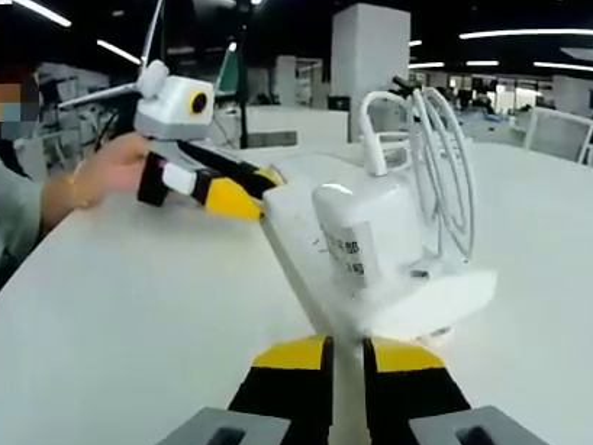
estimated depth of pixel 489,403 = 0.096 m
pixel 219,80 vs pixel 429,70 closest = pixel 219,80
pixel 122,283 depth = 0.191 m
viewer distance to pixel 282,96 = 5.432 m
